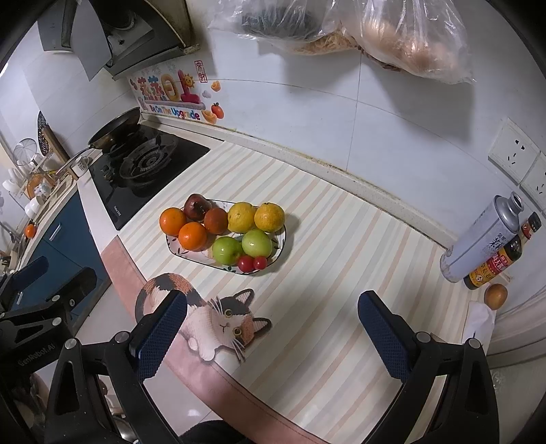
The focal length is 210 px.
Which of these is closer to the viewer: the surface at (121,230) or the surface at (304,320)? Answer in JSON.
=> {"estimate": "surface at (304,320)"}
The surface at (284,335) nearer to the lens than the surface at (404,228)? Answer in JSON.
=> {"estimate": true}
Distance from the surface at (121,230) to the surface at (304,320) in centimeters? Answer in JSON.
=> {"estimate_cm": 55.2}
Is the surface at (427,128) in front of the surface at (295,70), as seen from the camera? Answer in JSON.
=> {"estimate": true}
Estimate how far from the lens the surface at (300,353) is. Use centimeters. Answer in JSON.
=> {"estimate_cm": 31.8}
